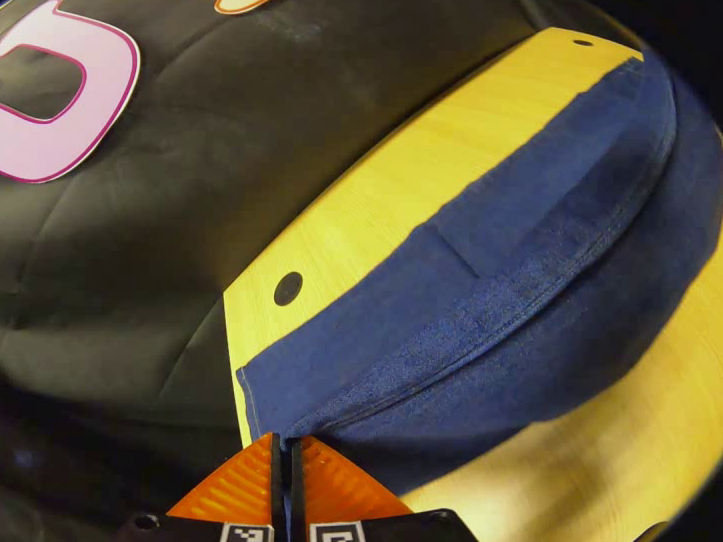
Give me the range from the camera to the point at (383, 266). Answer: 351 mm.
Estimate the depth separation of the point at (402, 167) relative to the point at (203, 169). Answer: 83 mm.
Could you figure out which of the point at (320, 239) and the point at (145, 127) is farther away? Answer: The point at (320, 239).
Find the distance between the point at (433, 90) and the camera. Answer: 471 mm.
Guess how far the point at (112, 388) is from the lens. Answer: 453 mm.
